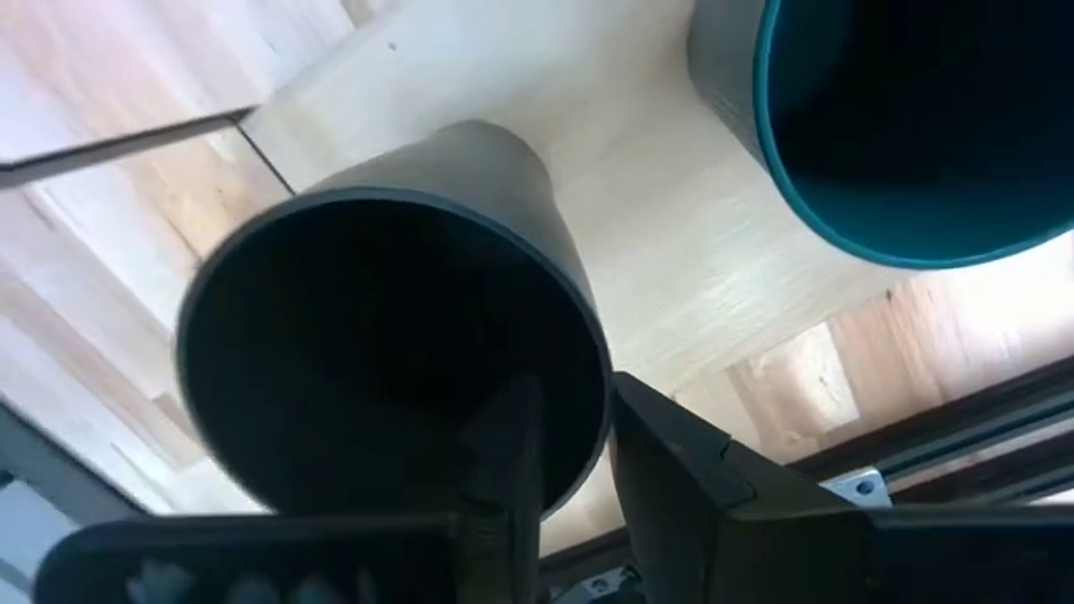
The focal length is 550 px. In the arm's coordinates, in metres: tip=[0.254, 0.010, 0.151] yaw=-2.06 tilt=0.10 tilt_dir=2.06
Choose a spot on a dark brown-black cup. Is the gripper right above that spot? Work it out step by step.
Dark brown-black cup: pixel (395, 338)
Spot straight below the gripper: (578, 216)
Error right in the image ≈ -0.056 m
Error up in the image ≈ -0.018 m
Image right, in the arm's axes = (cos(yaw), sin(yaw)) = (cos(-2.06), sin(-2.06)) = (-0.470, -0.883)
Image up, in the arm's axes = (-sin(yaw), cos(yaw)) = (0.883, -0.470)
Move = error right × image right + error up × image up = -0.056 × (-0.470, -0.883) + (-0.018) × (0.883, -0.470) = (0.010, 0.058) m
Target = tip + move = (0.254, 0.010) + (0.010, 0.058) = (0.264, 0.068) m
Distance to move = √(0.010² + 0.058²) = 0.059 m
Lined up (within 0.02 m)? 0.059 ≥ 0.02, so no
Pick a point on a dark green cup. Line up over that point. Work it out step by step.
Dark green cup: pixel (907, 118)
Spot straight below the gripper: (578, 216)
Error right in the image ≈ 0.089 m
Error up in the image ≈ 0.044 m
Image right, in the arm's axes = (cos(yaw), sin(yaw)) = (cos(-2.06), sin(-2.06)) = (-0.470, -0.883)
Image up, in the arm's axes = (-sin(yaw), cos(yaw)) = (0.883, -0.470)
Move = error right × image right + error up × image up = 0.089 × (-0.470, -0.883) + 0.044 × (0.883, -0.470) = (-0.003, -0.099) m
Target = tip + move = (0.254, 0.010) + (-0.003, -0.099) = (0.251, -0.089) m
Distance to move = √((-0.003)² + (-0.099)²) = 0.099 m
Lined up before the move (within 0.02 m)? 0.099 ≥ 0.02, so no
